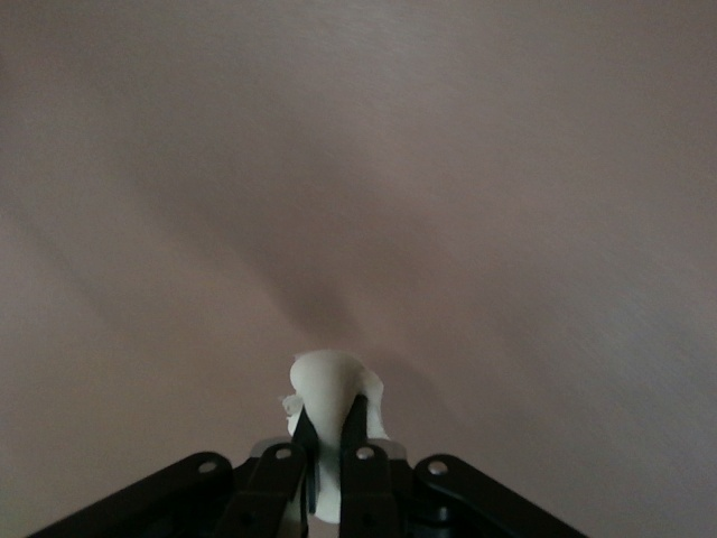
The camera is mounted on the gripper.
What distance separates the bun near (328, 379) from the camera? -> I'd say 15.0 cm.
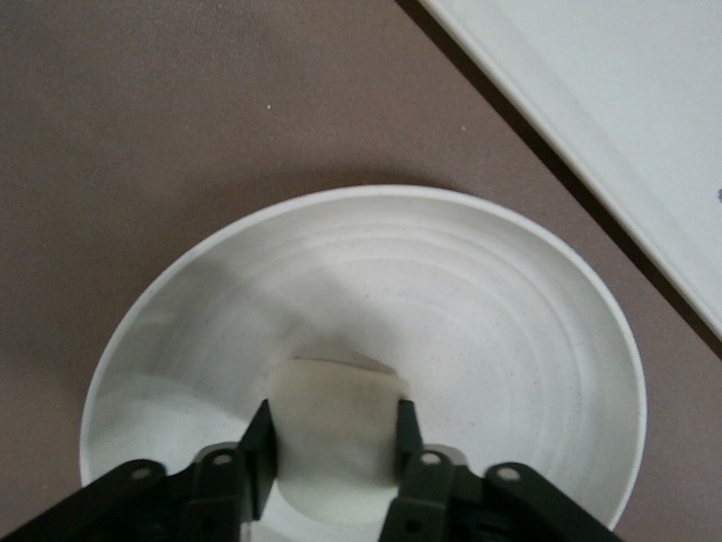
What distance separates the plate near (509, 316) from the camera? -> I'd say 15.8 cm.
